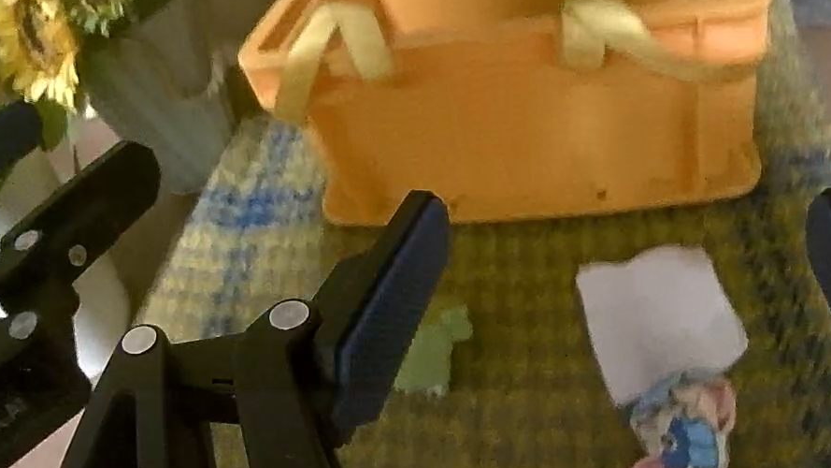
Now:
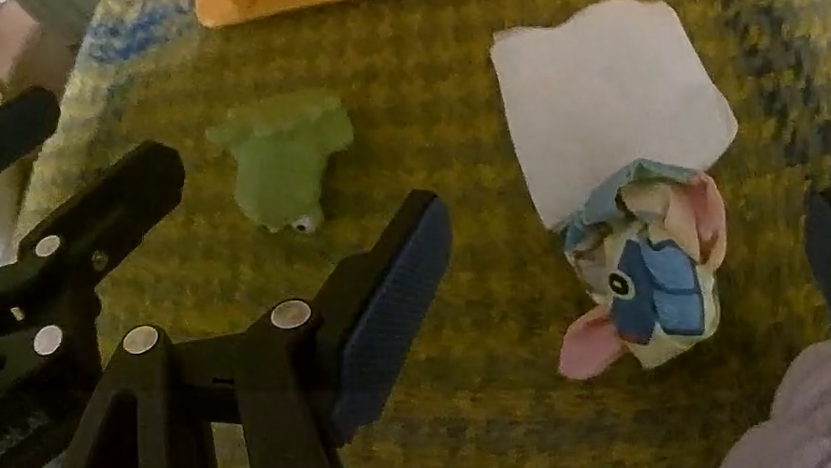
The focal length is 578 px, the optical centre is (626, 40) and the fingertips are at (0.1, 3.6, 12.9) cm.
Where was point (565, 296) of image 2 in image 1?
[628, 447]
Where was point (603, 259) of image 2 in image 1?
[656, 426]
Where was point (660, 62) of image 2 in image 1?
[696, 294]
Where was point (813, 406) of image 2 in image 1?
out of view
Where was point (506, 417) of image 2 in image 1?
out of view
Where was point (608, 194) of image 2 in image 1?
[662, 388]
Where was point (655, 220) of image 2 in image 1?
[691, 405]
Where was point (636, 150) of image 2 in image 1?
[679, 357]
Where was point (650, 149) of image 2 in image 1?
[689, 356]
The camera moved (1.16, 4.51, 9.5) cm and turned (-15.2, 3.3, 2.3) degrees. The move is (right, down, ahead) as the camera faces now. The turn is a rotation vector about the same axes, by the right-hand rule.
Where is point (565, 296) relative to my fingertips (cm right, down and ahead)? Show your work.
Match in image 1: (628, 447)
Lens distortion: too large to triangulate
Depth by eye ≈ 16.7 cm
Right of the camera ≈ -1.9 cm
Down from the camera ≈ 8.0 cm
From the fingertips = (right, down, depth) − fingertips = (-1.9, 8.0, 16.7) − (0.1, 3.6, 12.9) = (-2.0, 4.4, 3.8) cm
Is that point where the fingertips would close? no
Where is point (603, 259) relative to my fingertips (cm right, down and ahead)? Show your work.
Match in image 1: (656, 426)
Lens distortion: too large to triangulate
Depth by eye ≈ 15.1 cm
Right of the camera ≈ -0.6 cm
Down from the camera ≈ 6.0 cm
From the fingertips = (right, down, depth) − fingertips = (-0.6, 6.0, 15.1) − (0.1, 3.6, 12.9) = (-0.7, 2.4, 2.2) cm
Is that point where the fingertips would close? no
